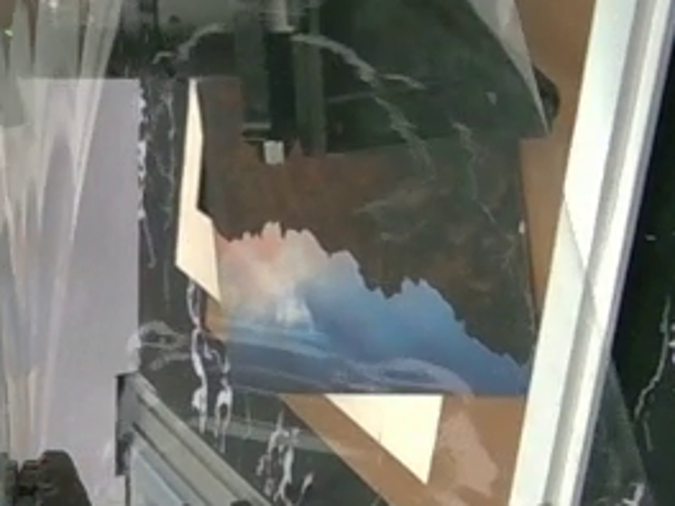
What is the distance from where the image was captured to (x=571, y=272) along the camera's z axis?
43.6 cm

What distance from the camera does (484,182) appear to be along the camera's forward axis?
503mm

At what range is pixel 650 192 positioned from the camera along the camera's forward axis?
433mm

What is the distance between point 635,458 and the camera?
17.59 inches

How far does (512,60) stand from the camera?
41.4cm

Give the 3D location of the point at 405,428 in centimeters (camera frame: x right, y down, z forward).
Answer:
(3.1, 8.8, 56.9)

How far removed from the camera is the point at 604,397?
453 mm

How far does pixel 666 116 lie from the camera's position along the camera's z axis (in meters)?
0.425

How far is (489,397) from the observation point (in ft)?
1.683

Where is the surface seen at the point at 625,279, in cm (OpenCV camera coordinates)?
(9.9, 1.1, 43.0)

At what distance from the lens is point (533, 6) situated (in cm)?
47.0
